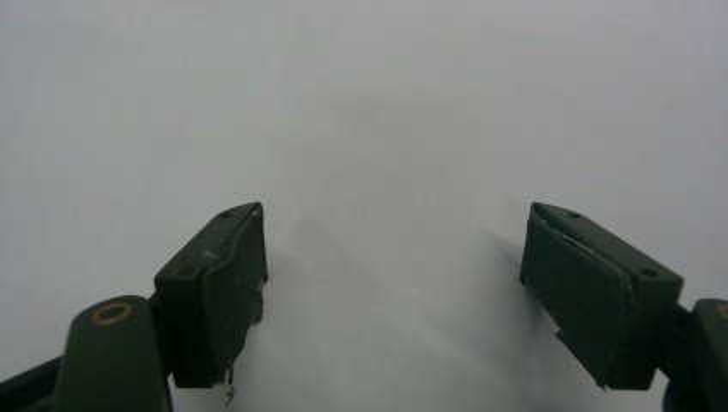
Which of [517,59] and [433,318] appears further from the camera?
[517,59]

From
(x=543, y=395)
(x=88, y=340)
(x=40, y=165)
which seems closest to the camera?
(x=88, y=340)

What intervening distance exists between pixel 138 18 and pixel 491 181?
163 mm

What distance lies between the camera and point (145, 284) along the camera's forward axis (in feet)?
0.347

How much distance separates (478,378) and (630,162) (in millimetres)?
95

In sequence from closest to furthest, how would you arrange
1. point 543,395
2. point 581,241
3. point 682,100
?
point 581,241, point 543,395, point 682,100

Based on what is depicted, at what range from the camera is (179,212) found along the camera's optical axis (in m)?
0.117

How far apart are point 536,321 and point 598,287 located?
40 mm

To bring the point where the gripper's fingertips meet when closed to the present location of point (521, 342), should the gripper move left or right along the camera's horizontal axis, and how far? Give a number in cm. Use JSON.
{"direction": "right", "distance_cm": 3.4}

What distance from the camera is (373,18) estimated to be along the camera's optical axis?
16.5cm

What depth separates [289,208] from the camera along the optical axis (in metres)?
0.118

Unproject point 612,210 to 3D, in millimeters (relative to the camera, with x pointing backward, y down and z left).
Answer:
(-121, 2, -81)

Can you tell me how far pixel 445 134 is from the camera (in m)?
0.133

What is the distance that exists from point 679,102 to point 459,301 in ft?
0.410

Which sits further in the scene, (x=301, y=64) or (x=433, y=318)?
(x=301, y=64)

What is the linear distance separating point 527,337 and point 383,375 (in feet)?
0.133

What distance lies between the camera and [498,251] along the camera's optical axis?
0.369 feet

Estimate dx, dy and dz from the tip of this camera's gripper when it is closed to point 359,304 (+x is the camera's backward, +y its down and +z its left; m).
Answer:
(0.008, 0.021, 0.010)

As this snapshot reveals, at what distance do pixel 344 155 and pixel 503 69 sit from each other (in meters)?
0.078

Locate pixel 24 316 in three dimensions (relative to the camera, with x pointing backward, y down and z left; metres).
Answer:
(-0.101, 0.030, 0.092)

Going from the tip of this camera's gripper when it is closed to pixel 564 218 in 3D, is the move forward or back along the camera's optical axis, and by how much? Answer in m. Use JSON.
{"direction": "back", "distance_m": 0.031}

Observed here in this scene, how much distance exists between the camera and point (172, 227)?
0.114 m

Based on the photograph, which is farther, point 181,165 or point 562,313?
point 181,165

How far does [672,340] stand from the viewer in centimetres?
6.1

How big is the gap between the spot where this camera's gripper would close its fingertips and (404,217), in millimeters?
7

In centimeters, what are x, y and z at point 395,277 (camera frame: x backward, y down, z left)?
(-10.8, 2.1, -0.9)

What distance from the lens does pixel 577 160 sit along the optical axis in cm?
13.0
